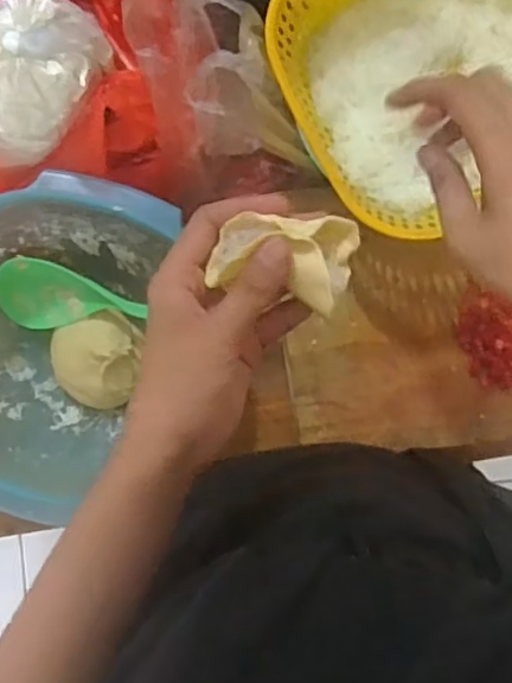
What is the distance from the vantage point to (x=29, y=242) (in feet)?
1.825

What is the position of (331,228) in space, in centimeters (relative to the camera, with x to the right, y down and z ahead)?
(3.6, -5.6, 34.1)

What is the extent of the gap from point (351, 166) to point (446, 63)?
0.110 meters

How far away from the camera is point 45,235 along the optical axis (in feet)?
1.822

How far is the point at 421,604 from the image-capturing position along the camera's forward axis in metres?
0.322

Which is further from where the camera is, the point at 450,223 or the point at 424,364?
the point at 424,364

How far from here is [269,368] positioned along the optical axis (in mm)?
617

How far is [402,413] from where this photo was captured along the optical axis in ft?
1.912

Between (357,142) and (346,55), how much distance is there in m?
0.069

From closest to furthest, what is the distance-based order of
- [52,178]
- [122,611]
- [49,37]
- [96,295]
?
[122,611] < [49,37] < [52,178] < [96,295]

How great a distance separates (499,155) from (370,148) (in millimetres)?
193

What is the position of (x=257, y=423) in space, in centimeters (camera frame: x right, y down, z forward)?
(0.0, 7.1, 61.2)

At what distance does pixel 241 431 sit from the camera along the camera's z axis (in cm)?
60.8

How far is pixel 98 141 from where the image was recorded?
1.655 feet

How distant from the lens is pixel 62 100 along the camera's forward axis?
0.476 metres

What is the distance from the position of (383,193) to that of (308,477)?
22.4 centimetres

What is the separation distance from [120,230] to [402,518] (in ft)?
0.999

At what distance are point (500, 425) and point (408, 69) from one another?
0.289 m

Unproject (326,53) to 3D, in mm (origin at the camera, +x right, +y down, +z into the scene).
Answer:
(55, -225, 537)

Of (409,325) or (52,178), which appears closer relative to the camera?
(52,178)

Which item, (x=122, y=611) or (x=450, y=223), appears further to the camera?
(x=450, y=223)

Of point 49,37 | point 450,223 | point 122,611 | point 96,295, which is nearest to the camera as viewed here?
point 122,611

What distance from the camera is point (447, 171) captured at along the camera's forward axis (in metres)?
0.379
